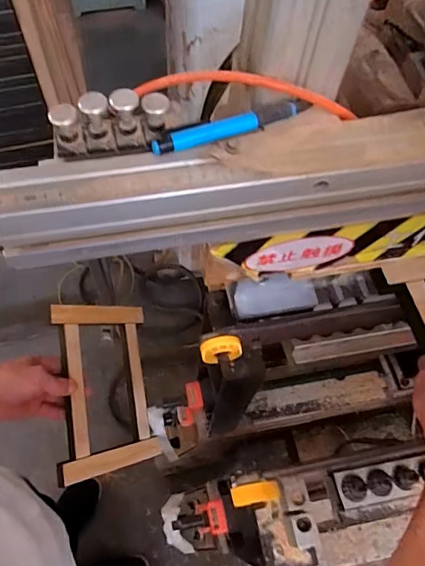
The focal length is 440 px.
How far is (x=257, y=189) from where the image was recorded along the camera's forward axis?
32.7 cm

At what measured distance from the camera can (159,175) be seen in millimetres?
307

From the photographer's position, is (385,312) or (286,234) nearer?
(286,234)

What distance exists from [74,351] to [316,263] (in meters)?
0.369

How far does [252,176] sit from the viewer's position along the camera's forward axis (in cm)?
31.4

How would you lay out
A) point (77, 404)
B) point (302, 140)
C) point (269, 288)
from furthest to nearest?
point (77, 404), point (269, 288), point (302, 140)

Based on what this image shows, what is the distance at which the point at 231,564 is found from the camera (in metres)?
1.311

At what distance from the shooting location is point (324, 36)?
0.290m

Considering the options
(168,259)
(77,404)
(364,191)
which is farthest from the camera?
(168,259)

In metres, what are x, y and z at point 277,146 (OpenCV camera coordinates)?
(0.046, -0.100, 0.318)

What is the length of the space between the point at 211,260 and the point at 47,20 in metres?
0.398

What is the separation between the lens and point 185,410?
1042 millimetres

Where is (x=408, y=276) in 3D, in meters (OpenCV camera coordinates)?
(0.231, -0.010, 0.539)

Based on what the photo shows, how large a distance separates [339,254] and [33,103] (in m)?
0.489

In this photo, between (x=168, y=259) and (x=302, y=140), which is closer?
(x=302, y=140)

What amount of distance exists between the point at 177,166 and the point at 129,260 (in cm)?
144.8

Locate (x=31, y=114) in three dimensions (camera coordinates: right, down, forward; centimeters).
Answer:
(-27.2, -25.5, 63.9)

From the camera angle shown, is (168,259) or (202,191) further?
(168,259)

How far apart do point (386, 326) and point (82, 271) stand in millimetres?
1313

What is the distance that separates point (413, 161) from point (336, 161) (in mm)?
62

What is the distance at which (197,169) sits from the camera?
311 mm

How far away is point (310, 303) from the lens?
55.3cm

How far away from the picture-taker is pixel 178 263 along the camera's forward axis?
171.6cm
